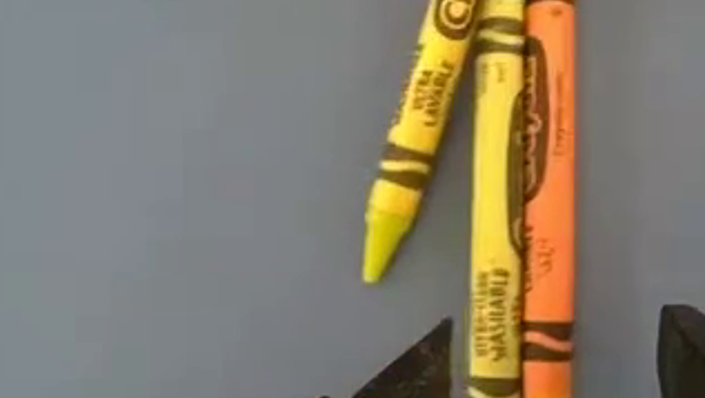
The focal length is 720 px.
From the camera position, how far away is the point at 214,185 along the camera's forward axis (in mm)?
140

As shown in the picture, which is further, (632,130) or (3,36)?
(3,36)

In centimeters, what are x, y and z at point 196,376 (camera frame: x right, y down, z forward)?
(-2.7, 3.2, 13.5)

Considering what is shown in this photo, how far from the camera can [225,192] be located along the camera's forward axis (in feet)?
0.46

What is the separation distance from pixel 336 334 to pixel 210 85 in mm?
53

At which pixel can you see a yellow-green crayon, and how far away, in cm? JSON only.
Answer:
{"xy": [494, 232], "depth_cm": 11.6}

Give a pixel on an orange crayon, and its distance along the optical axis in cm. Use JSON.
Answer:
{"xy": [550, 210], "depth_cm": 11.5}

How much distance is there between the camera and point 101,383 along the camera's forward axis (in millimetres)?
140

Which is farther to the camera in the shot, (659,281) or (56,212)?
(56,212)

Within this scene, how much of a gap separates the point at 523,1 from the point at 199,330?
3.26 inches

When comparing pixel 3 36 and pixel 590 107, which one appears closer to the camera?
pixel 590 107

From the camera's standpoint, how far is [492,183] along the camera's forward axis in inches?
4.63

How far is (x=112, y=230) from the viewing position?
0.474ft

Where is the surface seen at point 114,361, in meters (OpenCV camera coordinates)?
(-0.043, 0.030, 0.140)

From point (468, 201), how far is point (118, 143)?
0.07 metres

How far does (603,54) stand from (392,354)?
2.54 inches

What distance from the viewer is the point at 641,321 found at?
0.11 m

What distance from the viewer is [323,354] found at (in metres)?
0.13

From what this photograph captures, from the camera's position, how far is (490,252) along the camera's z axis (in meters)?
0.12
